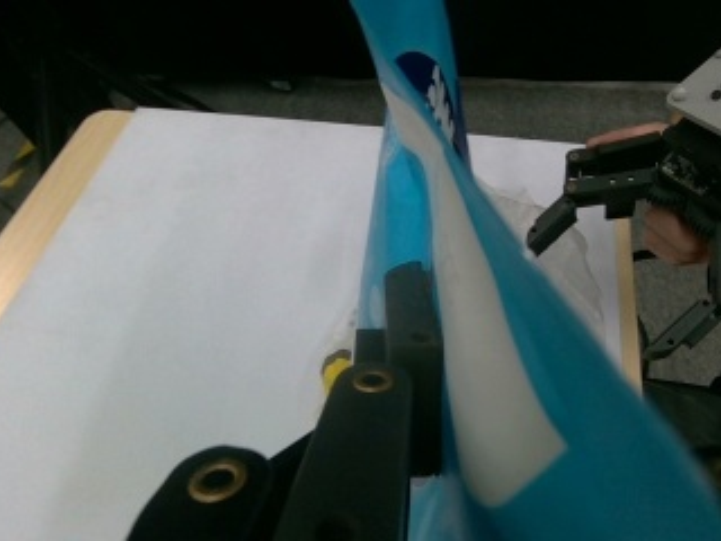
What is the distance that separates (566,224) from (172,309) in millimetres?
313

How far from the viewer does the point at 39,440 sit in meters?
0.36

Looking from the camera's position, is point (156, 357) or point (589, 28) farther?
point (589, 28)

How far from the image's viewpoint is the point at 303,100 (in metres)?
1.50

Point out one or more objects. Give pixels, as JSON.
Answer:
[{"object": "pouch", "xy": [499, 339]}]

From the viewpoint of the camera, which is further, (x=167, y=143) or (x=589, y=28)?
(x=589, y=28)

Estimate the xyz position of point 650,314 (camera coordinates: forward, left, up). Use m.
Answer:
(1.087, -0.662, -0.101)

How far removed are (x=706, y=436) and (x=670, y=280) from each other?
2.817 feet

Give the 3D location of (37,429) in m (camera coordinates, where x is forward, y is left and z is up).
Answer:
(0.367, 0.238, -0.117)

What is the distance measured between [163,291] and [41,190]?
22.2cm

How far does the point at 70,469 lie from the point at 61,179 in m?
0.32

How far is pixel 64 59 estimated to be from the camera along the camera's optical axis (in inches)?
51.48

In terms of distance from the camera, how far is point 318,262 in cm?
42.2

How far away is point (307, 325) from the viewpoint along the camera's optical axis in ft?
1.28

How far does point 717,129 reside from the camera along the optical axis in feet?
0.73

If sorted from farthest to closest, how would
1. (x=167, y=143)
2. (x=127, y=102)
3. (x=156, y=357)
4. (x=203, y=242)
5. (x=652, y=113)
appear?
(x=127, y=102)
(x=652, y=113)
(x=167, y=143)
(x=203, y=242)
(x=156, y=357)

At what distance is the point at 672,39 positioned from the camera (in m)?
1.22

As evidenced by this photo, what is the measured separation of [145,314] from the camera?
411 millimetres
